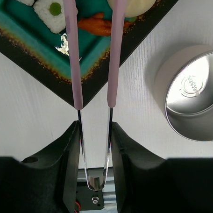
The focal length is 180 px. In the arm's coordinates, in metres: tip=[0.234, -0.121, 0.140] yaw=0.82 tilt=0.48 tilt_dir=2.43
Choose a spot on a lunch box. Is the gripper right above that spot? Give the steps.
Lunch box: at (206, 98)
Spot straight below the gripper: (99, 87)
Error right in the picture ~ 0.161 m
Error up in the picture ~ -0.020 m
Picture right, in the arm's axes = (cos(yaw), sin(yaw)) = (cos(0.82), sin(0.82)) = (0.682, 0.731)
Picture up, in the arm's axes = (-sin(yaw), cos(yaw)) = (-0.731, 0.682)
Move = error right * picture right + error up * picture up = 0.161 * (0.682, 0.731) + (-0.020) * (-0.731, 0.682) = (0.124, 0.104) m
New position = tip + move = (0.234, -0.121) + (0.124, 0.104) = (0.358, -0.017) m
Length of the move = sqrt(0.124**2 + 0.104**2) = 0.162 m
Lined up (within 0.02 m)? 0.162 >= 0.02, so no
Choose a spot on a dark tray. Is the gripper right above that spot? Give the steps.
Dark tray: at (33, 59)
Spot straight below the gripper: (99, 87)
Error right in the picture ~ -0.087 m
Error up in the picture ~ 0.036 m
Picture right, in the arm's axes = (cos(yaw), sin(yaw)) = (cos(0.82), sin(0.82)) = (0.682, 0.731)
Picture up, in the arm's axes = (-sin(yaw), cos(yaw)) = (-0.731, 0.682)
Move = error right * picture right + error up * picture up = -0.087 * (0.682, 0.731) + 0.036 * (-0.731, 0.682) = (-0.086, -0.039) m
New position = tip + move = (0.234, -0.121) + (-0.086, -0.039) = (0.148, -0.160) m
Length of the move = sqrt((-0.086)**2 + (-0.039)**2) = 0.094 m
Lined up (within 0.02 m)? 0.094 >= 0.02, so no
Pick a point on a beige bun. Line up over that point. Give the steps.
Beige bun: at (140, 0)
Spot straight below the gripper: (99, 87)
Error right in the picture ~ 0.042 m
Error up in the picture ~ 0.103 m
Picture right, in the arm's axes = (cos(yaw), sin(yaw)) = (cos(0.82), sin(0.82)) = (0.682, 0.731)
Picture up, in the arm's axes = (-sin(yaw), cos(yaw)) = (-0.731, 0.682)
Move = error right * picture right + error up * picture up = 0.042 * (0.682, 0.731) + 0.103 * (-0.731, 0.682) = (-0.047, 0.101) m
New position = tip + move = (0.234, -0.121) + (-0.047, 0.101) = (0.187, -0.020) m
Length of the move = sqrt((-0.047)**2 + 0.101**2) = 0.111 m
Lined up before the move (within 0.02 m)? 0.111 >= 0.02, so no
